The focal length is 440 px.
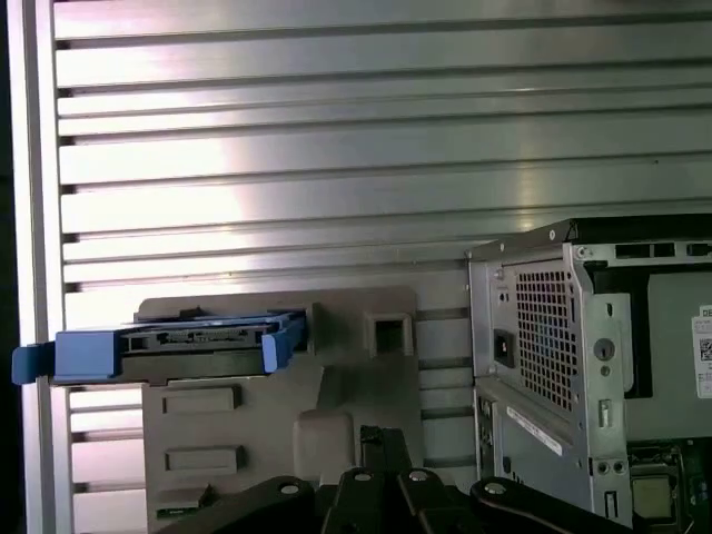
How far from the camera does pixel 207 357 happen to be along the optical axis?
197mm

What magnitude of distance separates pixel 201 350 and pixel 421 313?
0.199 meters

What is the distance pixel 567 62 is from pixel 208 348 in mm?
361

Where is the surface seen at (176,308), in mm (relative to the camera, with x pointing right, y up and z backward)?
(-141, -28, -343)

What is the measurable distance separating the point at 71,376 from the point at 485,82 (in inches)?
13.84

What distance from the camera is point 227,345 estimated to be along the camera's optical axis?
19.8 cm

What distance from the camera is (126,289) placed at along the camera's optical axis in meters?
0.350

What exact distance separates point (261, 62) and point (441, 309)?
0.248 metres

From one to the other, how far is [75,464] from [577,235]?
392mm

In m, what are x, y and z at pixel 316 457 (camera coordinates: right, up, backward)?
(-0.019, -0.087, -0.206)

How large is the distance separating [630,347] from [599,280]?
0.031m

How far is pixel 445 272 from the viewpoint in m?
0.356

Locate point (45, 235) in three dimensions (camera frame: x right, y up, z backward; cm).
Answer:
(-25.0, 3.0, -35.0)

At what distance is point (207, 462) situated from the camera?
1.087ft

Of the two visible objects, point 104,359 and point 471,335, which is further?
point 471,335

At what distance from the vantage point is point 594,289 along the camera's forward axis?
0.187 meters

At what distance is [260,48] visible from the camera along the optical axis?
357mm

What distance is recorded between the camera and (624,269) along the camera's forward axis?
7.44 inches

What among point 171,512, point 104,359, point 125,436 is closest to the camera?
point 104,359

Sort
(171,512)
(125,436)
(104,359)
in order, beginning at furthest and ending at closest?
1. (125,436)
2. (171,512)
3. (104,359)

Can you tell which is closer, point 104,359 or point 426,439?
point 104,359

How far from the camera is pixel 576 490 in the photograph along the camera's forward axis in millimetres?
194

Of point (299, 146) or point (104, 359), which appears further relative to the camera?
point (299, 146)
